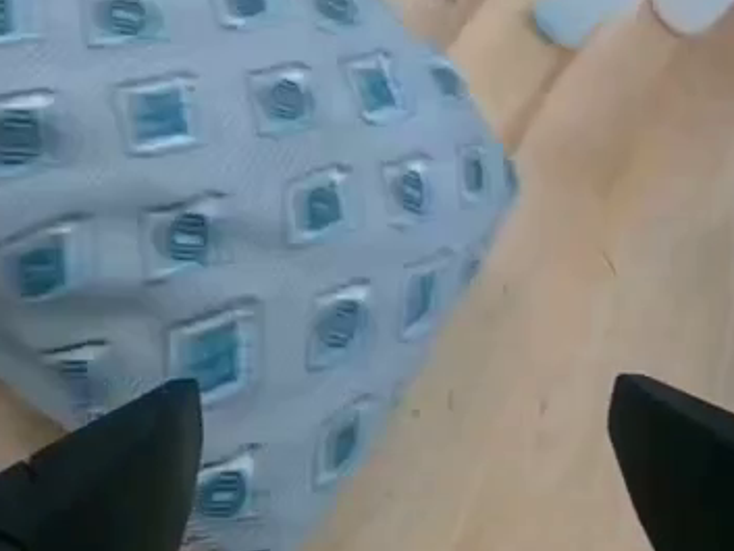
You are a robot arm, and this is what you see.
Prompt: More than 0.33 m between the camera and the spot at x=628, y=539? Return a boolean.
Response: False

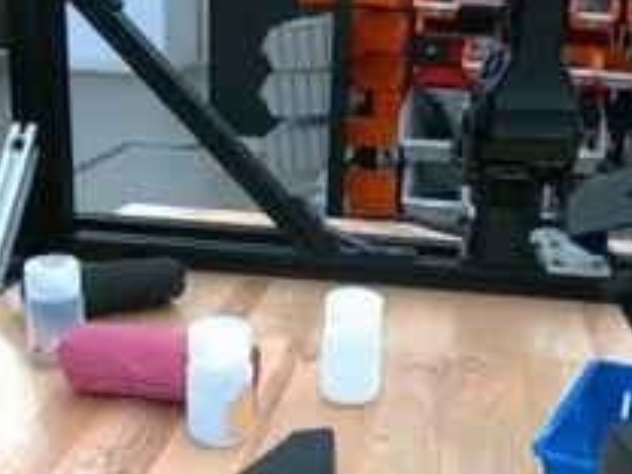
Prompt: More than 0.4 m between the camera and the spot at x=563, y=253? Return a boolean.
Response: True

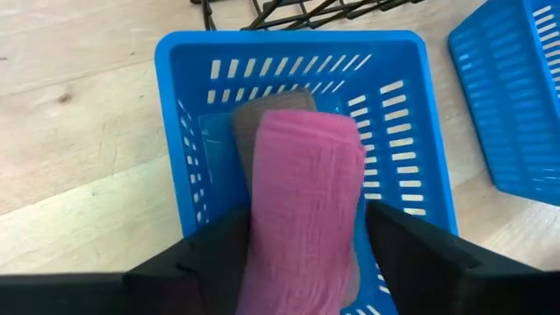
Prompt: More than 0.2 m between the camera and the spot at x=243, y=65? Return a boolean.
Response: False

